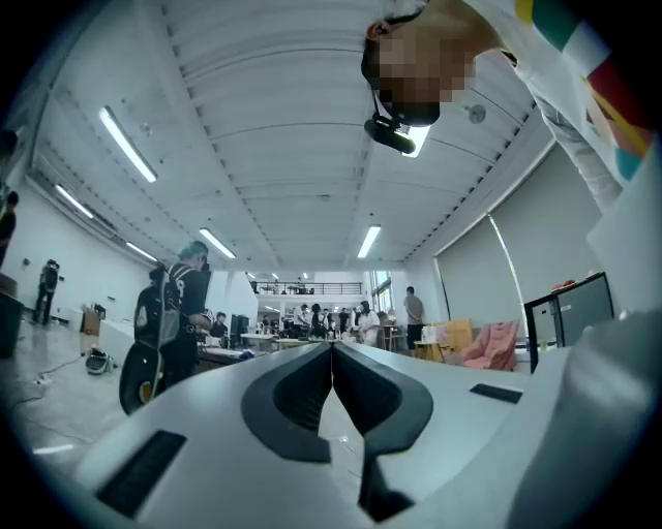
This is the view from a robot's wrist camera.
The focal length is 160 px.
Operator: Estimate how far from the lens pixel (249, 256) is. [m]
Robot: 4.117 m
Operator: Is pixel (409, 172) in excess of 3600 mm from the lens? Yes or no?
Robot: no
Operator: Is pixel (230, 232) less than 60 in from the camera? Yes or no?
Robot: no
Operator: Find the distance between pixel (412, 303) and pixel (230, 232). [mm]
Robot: 4606 mm
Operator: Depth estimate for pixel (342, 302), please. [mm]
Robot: 4838 mm
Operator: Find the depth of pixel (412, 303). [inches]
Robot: 143.7 in
